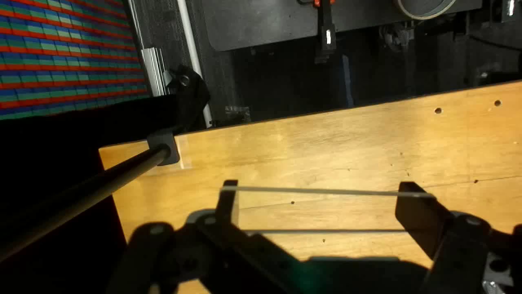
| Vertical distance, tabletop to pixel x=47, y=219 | 263 mm. |
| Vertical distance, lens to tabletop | 476 mm. |
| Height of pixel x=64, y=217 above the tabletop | 246 mm. |
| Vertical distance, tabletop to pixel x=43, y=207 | 257 mm. |
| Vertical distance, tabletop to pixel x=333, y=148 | 0 mm. |
